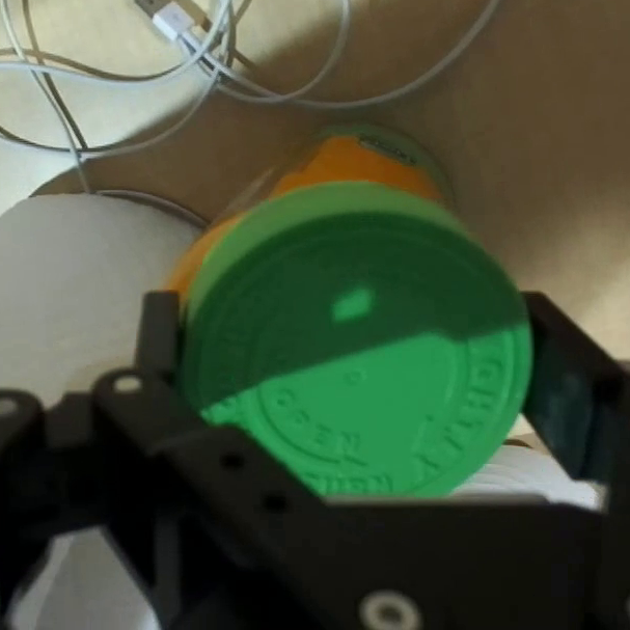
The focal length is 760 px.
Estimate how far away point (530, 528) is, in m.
0.092
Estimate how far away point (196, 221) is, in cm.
37.3
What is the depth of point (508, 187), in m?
0.326
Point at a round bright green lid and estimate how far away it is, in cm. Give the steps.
Location: (356, 327)
Opposite edges: (218, 244), (507, 433)
Span in pixels = √((507 − 218)² + (433 − 244)²) = 345 px
Actual span ≈ 7.2 cm
Depth = focal length × actual span / span in pixels = 760 × 7.2 / 345 = 15.9 cm
